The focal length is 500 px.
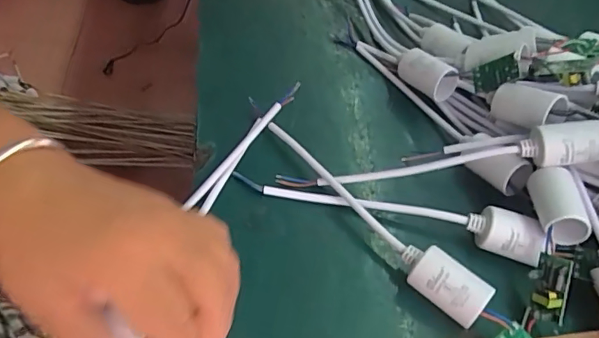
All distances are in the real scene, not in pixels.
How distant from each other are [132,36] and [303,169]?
1.63 metres

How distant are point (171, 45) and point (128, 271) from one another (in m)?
1.46

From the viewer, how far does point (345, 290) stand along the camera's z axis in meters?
0.30

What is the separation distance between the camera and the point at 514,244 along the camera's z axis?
0.31m

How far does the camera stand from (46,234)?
0.20 m

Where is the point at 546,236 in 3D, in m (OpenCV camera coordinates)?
(0.150, 0.041, 0.307)

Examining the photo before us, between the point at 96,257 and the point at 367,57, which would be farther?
the point at 367,57

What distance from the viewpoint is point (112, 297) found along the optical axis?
200 millimetres

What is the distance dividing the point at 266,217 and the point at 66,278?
14.6cm

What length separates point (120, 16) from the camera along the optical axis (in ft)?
5.95

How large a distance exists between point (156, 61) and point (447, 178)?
1.40 meters

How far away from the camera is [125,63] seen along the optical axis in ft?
5.27

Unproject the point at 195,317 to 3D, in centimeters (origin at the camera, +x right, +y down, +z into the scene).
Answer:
(-4.4, 6.4, 21.4)

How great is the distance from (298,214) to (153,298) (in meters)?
0.14

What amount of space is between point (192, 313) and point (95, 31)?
183.7 centimetres

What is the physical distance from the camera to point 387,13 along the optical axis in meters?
0.48

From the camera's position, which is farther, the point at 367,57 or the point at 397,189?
the point at 367,57

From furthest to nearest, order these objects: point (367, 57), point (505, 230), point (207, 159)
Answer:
point (367, 57) → point (207, 159) → point (505, 230)

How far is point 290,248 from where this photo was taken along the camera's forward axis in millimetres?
318

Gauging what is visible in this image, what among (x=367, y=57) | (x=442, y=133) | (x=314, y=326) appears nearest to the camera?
(x=314, y=326)

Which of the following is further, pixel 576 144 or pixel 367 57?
pixel 367 57

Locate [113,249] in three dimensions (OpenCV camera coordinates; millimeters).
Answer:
(-76, 33, 202)

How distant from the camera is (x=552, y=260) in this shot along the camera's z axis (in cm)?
29.8
